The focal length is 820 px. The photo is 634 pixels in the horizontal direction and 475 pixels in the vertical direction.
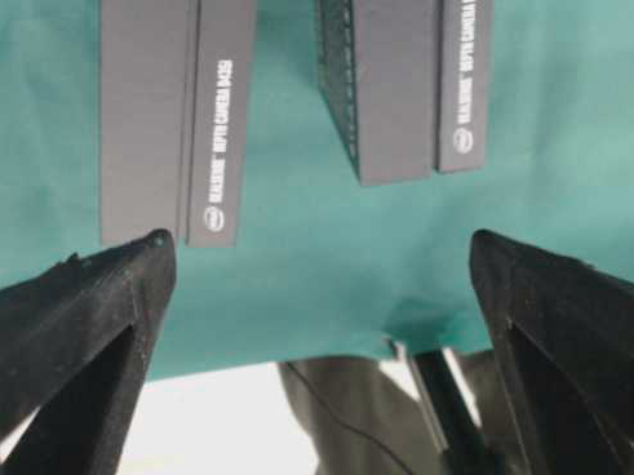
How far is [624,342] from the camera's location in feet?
0.325

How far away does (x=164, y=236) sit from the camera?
0.160m

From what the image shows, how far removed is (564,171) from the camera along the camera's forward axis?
47.2 centimetres

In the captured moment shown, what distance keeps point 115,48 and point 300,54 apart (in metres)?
0.129

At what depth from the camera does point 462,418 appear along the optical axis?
442mm

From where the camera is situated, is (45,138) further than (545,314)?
Yes

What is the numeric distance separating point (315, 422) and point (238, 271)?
13.4cm

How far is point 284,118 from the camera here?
418mm

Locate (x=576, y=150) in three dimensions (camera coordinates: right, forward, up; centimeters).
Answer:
(14.7, 46.6, 5.0)

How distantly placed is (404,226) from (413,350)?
0.257 ft

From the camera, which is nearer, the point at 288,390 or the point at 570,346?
the point at 570,346

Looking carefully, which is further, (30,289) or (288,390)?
(288,390)

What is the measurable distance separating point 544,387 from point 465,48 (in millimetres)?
207

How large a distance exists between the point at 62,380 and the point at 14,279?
1.145 feet

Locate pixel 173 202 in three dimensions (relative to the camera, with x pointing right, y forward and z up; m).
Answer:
(-0.057, 0.327, 0.014)

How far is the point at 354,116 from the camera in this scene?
0.332 meters

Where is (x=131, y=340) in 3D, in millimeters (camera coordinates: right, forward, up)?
(-32, 144, -18)

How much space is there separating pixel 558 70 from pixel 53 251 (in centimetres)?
28.4

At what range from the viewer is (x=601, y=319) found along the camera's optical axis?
0.107m

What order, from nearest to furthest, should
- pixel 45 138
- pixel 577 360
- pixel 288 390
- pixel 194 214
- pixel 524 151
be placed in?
1. pixel 577 360
2. pixel 194 214
3. pixel 45 138
4. pixel 524 151
5. pixel 288 390

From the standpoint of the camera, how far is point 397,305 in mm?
496

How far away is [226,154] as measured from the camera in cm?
32.0

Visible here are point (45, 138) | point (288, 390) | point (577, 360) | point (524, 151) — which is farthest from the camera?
point (288, 390)
